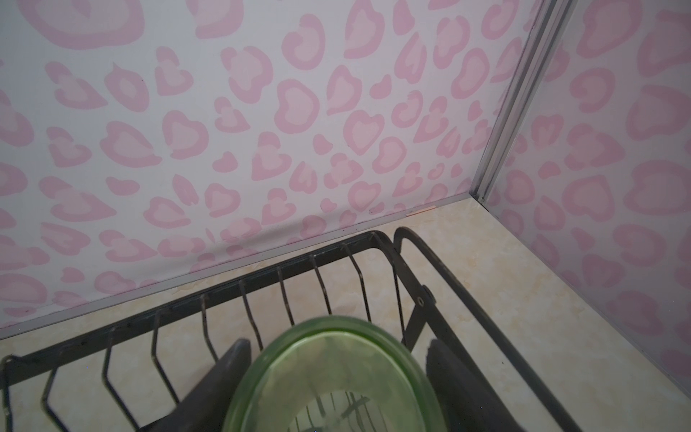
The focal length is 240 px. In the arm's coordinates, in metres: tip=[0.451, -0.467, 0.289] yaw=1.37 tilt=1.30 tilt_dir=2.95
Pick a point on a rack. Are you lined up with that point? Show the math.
Rack: pixel (140, 323)
Where the gripper would land if lowered vertically: (334, 355)
Error right in the picture ~ -0.116 m
Error up in the picture ~ 0.033 m
Picture right, in the arm's axes = (cos(yaw), sin(yaw)) = (cos(1.37), sin(1.37)) = (0.199, 0.980)
Picture up, in the arm's axes = (-sin(yaw), cos(yaw)) = (-0.980, 0.199)
Move = error right * picture right + error up * picture up = -0.116 * (0.199, 0.980) + 0.033 * (-0.980, 0.199) = (-0.055, -0.107) m
Goal = tip + move = (0.451, -0.467) + (-0.055, -0.107) = (0.396, -0.574) m
Length of the move = sqrt((-0.055)**2 + (-0.107)**2) = 0.120 m
Lined up (within 0.02 m)? 0.120 >= 0.02, so no
